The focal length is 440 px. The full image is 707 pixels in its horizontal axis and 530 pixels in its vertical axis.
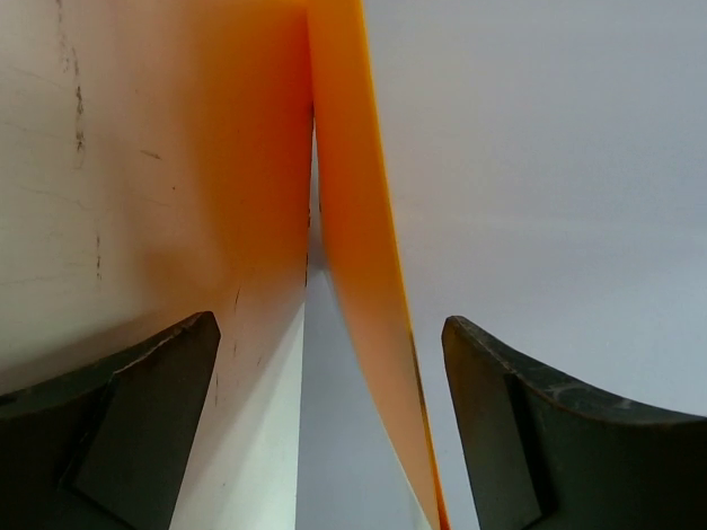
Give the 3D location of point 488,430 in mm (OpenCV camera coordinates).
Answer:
(30, 37, 98)

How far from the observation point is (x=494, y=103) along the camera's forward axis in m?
0.427

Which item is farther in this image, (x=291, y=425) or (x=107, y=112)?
(x=291, y=425)

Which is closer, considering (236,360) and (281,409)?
(236,360)

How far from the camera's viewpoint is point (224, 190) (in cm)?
18.6

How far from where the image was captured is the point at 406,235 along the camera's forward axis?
44.3 cm

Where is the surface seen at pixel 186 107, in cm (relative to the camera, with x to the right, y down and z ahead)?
(-5.6, -5.3, 14.8)

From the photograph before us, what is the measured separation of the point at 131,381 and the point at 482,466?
3.19 inches

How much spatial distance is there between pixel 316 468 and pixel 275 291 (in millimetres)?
275

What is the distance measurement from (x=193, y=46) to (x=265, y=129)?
8.2 centimetres

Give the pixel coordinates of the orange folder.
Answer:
(363, 222)

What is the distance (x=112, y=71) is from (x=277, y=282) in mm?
186

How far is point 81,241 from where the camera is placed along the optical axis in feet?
0.337

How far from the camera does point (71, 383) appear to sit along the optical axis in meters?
0.083

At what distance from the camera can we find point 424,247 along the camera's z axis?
1.452ft

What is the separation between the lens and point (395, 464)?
46.3cm

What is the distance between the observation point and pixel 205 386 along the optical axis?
0.445ft
